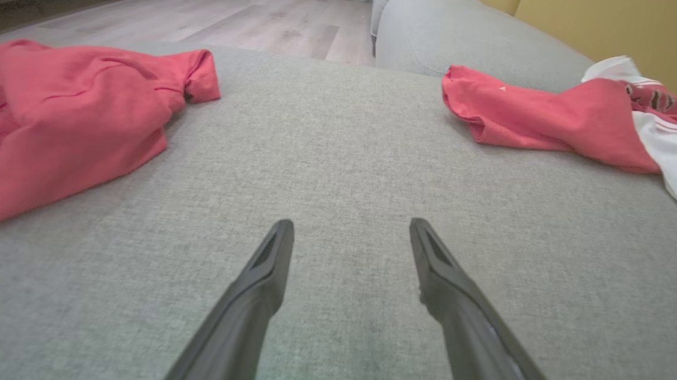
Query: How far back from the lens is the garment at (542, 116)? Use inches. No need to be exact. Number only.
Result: 9
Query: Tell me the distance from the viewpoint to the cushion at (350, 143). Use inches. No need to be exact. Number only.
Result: 8
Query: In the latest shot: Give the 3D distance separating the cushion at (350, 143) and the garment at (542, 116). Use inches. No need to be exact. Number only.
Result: 6
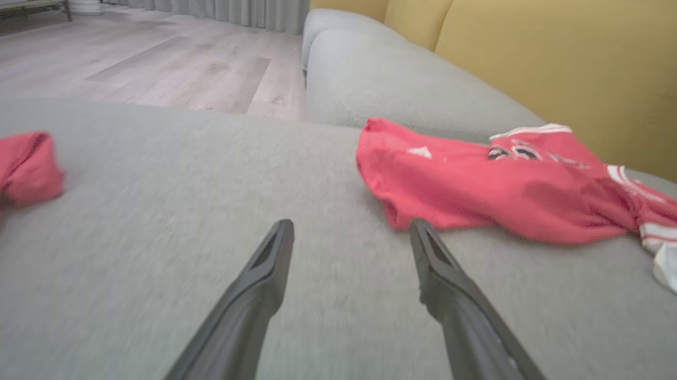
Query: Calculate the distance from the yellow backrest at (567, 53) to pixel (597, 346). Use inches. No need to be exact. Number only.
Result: 34
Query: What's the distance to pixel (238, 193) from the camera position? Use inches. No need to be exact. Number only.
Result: 8
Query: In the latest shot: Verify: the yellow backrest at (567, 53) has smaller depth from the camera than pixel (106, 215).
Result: Nope.
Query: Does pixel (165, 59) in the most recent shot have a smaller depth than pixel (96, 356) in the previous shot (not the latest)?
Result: Nope.
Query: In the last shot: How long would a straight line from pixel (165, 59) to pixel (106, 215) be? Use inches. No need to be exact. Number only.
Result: 76
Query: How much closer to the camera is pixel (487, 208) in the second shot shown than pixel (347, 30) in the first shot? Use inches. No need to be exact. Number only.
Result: 75
